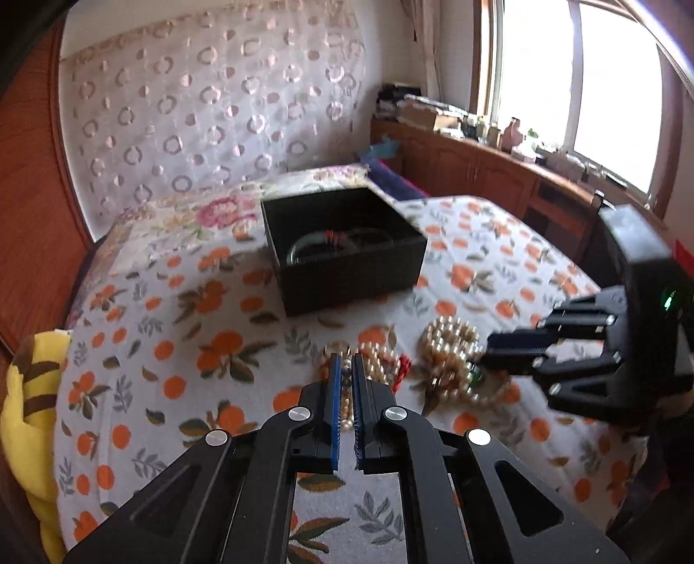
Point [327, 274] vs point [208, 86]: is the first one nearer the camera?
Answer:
yes
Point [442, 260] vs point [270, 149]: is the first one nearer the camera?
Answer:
yes
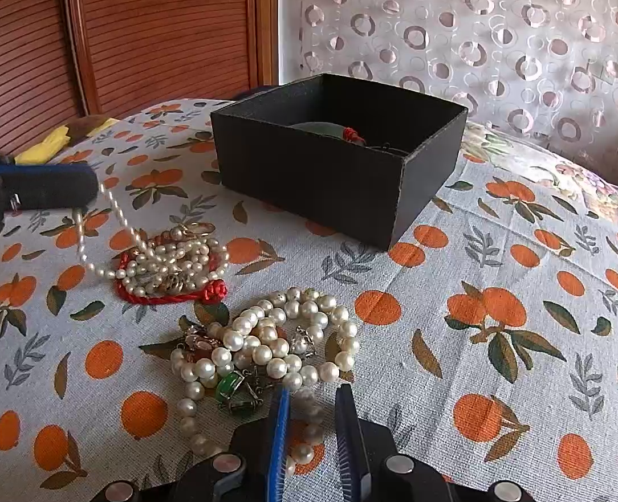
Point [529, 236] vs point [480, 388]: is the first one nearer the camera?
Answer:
no
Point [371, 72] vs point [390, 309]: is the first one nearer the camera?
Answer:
no
